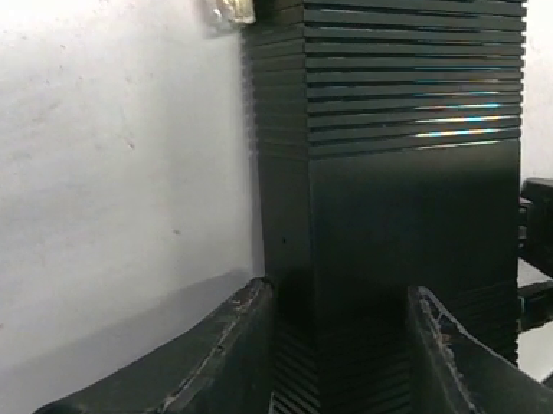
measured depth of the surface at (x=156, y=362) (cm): 9.7
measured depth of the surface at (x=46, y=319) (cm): 13.9
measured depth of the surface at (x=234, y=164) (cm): 15.6
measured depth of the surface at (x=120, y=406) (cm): 7.9
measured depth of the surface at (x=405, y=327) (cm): 15.1
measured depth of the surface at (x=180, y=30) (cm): 14.5
